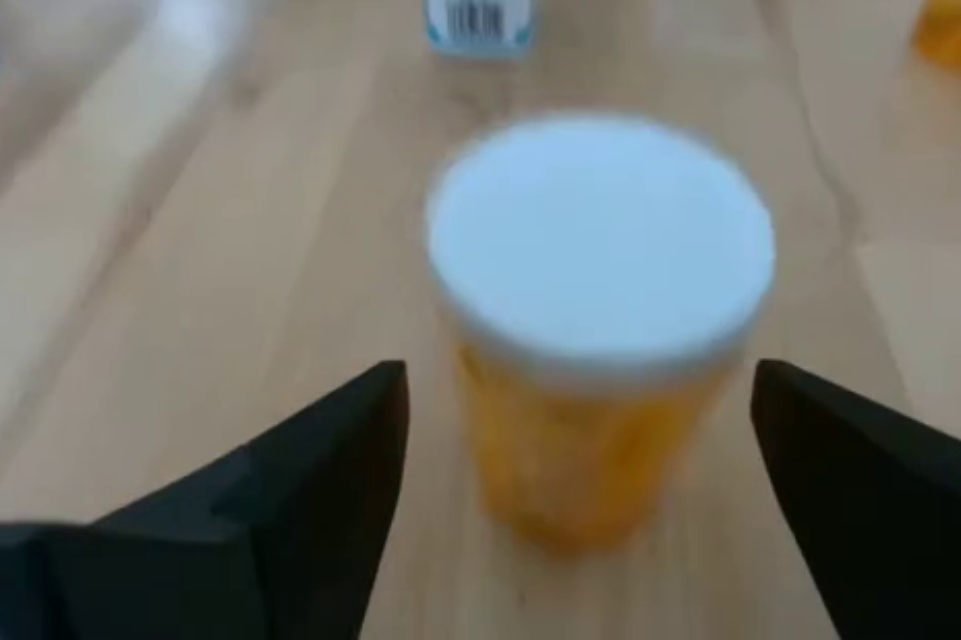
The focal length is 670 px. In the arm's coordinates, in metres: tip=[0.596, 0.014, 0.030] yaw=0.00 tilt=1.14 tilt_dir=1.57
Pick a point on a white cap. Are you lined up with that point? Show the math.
White cap: at (632, 268)
Spot straight below the gripper: (571, 482)
Offset right in the picture: about 0.003 m
Offset up in the picture: about -0.006 m (measured parallel to the ground, though from here the point appears above the landing spot)
Picture right, in the arm's axes = (cos(yaw), sin(yaw)) = (cos(0.00), sin(0.00)) = (1.000, 0.000)
Picture up, in the arm's axes = (-sin(yaw), cos(yaw)) = (0.000, 1.000)
Move = offset right * picture right + offset up * picture up = 0.003 * (1.000, 0.000) + (-0.006) * (0.000, 1.000) = (0.003, -0.006) m
New position = tip + move = (0.596, 0.014) + (0.003, -0.006) = (0.599, 0.008) m
Distance to move = sqrt(0.003^2 + (-0.006)^2) = 0.007 m
Lined up (within 0.02 m)? 0.007 < 0.02, so yes
